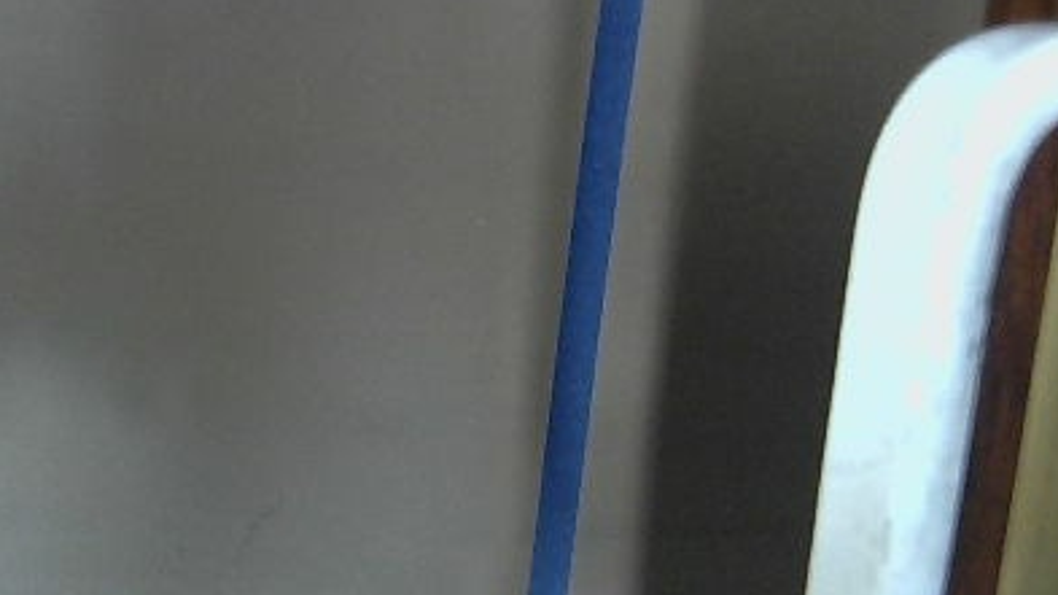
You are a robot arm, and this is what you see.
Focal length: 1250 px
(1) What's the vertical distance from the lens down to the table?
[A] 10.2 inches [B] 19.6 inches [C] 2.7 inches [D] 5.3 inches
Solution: A
